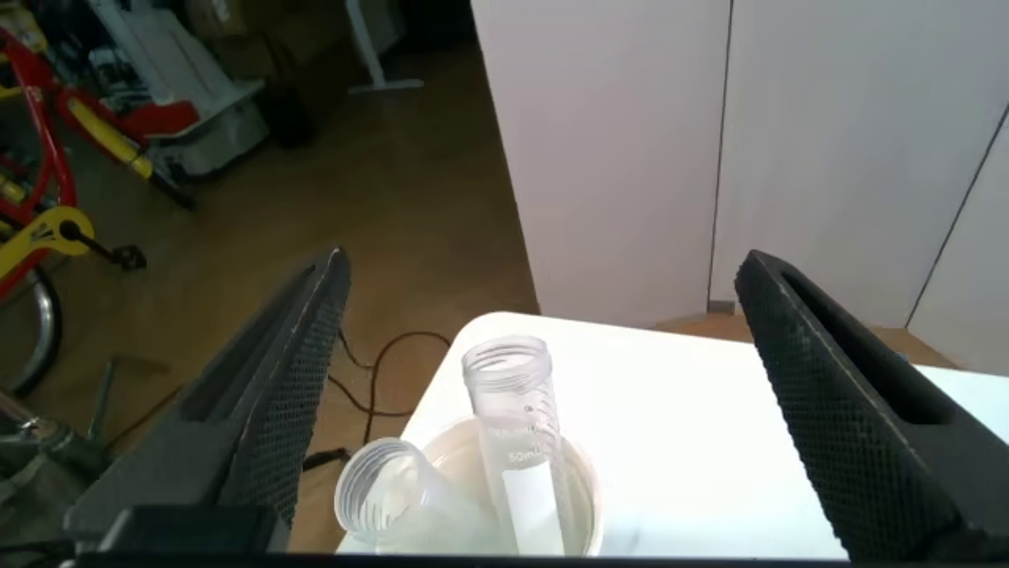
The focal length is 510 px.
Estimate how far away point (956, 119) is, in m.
0.794
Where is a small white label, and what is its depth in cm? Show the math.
Location: (530, 494)
Endpoints: (511, 516), (556, 508)
Apparent span = sqrt((556 - 511)**2 + (516 - 508)**2) = 46 px
Real span ~ 1.5 cm
Distance = focal length * real span / apparent span = 510 * 1.5 / 46 = 16.6 cm
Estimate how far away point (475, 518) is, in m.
0.176
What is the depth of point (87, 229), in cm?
199.9
